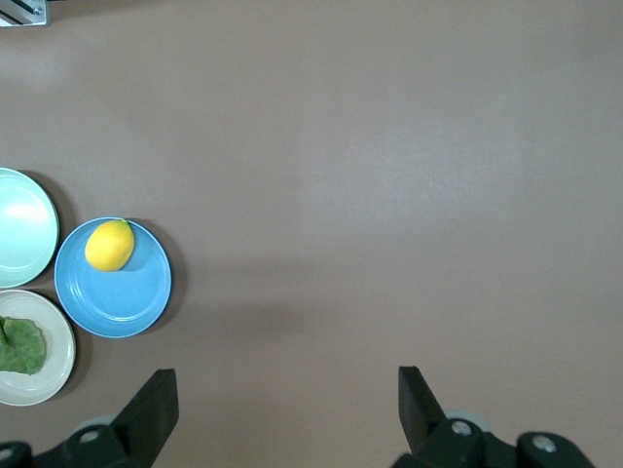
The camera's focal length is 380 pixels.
The lemon width, in centimetres? A rough figure will do. Return JSON.
Answer:
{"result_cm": 8}
Report the depth value at the lemon. [centimetres] A rough figure will do. Return JSON.
Answer:
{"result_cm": 57}
Please determine how far apart the lemon @ (109, 246) and the blue plate @ (121, 292) are. [centimetres] A rough figure will do. Return JSON.
Answer:
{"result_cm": 10}
